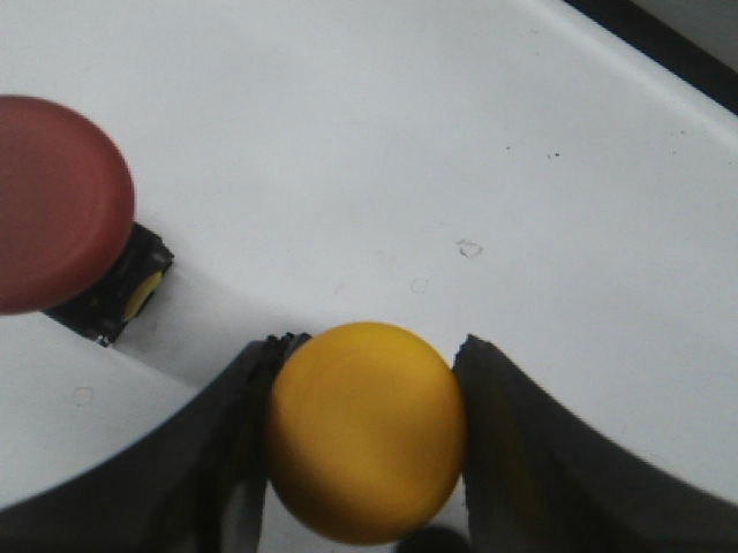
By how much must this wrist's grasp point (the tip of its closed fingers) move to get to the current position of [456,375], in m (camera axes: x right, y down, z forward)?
(0.019, -0.007, 0.005)

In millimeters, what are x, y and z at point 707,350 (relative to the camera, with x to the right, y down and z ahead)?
(128, 37, 217)

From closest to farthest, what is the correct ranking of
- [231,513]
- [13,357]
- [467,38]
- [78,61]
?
[231,513], [13,357], [78,61], [467,38]

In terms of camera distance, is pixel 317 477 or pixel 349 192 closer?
pixel 317 477

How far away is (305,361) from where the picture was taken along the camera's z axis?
0.103 m

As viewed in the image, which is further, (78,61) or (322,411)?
(78,61)

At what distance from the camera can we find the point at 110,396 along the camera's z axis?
16.1 cm

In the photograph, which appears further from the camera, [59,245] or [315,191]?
[315,191]

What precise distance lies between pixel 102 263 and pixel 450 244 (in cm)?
12.5

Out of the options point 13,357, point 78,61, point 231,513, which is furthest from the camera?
point 78,61

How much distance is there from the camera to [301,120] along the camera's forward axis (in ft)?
0.638

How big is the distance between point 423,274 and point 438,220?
21 mm

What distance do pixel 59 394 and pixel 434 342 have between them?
0.366 feet

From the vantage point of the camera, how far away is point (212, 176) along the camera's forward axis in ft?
0.597

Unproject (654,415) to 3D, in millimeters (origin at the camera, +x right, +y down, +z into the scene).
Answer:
(102, 58, 205)

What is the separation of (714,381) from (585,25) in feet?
0.489

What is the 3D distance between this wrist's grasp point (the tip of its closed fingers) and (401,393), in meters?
0.016

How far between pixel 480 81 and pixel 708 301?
0.403 feet

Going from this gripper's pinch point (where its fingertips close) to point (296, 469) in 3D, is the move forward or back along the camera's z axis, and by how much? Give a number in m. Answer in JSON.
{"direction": "back", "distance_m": 0.018}

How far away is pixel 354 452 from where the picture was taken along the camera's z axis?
0.100 m

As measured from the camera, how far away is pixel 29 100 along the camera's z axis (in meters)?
0.101

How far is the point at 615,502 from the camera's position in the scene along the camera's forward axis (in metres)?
0.061

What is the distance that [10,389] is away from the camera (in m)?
0.155

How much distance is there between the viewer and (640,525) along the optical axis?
0.180 ft

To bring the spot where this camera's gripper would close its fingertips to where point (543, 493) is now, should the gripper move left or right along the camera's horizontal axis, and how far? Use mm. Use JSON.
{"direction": "right", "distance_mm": 23}

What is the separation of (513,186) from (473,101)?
0.035 m

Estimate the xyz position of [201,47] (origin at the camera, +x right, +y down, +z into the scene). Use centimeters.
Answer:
(-5.6, -6.8, 19.1)
